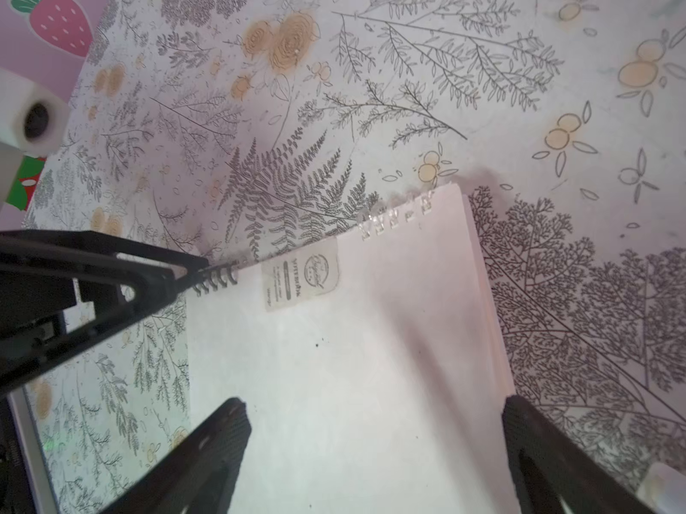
### Treating the picture as a map oriented with north at the top, which is further south: the white notebook located at (366, 372) or the label located at (301, 275)?
a. the white notebook
b. the label
a.

### Suppose the image is a map with north at the top. Is the label located at (301, 275) north of the white notebook located at (366, 372)?
a. yes
b. no
a.

